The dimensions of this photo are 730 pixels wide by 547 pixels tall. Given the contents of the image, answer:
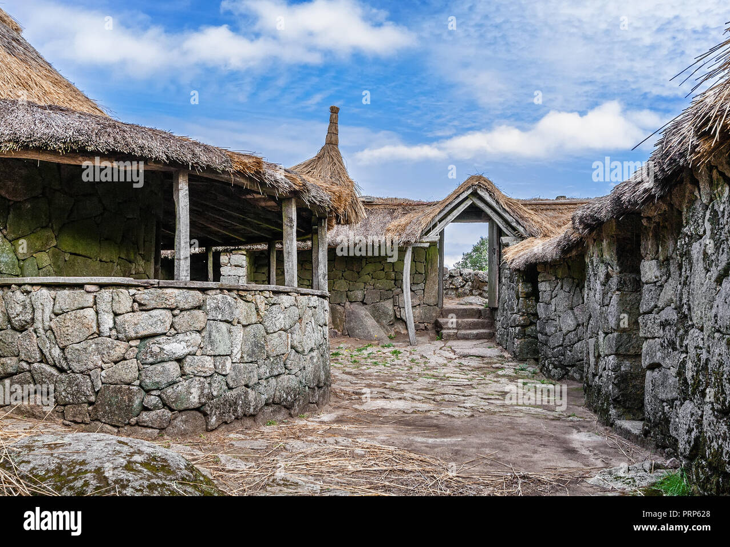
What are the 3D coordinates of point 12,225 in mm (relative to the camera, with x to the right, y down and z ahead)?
(-3633, -499, 5810)

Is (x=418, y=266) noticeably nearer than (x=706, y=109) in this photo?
No

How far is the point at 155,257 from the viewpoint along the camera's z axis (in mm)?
7815

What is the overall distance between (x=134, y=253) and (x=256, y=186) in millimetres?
2398

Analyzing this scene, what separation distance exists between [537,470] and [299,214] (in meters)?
4.94

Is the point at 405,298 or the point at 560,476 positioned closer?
the point at 560,476

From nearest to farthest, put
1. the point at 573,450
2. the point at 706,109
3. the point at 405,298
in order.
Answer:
1. the point at 706,109
2. the point at 573,450
3. the point at 405,298

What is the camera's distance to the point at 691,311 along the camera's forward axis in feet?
12.3

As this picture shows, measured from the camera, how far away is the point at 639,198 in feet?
14.3

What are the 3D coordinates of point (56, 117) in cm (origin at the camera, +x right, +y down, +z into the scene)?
(-271, -137, 494)

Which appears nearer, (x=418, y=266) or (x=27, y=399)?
(x=27, y=399)

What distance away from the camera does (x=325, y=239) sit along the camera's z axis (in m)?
7.54

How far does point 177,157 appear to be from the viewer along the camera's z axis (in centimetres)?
515

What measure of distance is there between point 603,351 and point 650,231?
149 cm

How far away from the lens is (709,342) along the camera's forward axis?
3403 mm

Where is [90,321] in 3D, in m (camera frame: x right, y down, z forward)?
(-2.26, 0.39, 4.63)

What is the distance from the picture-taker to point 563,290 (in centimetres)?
891

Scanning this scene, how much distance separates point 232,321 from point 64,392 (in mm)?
1483

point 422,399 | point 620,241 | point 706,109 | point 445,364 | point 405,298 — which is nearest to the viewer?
point 706,109

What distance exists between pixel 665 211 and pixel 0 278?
5.61 metres

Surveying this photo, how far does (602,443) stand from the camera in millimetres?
4899

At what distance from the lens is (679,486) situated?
3555mm

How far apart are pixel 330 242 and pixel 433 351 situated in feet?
12.5
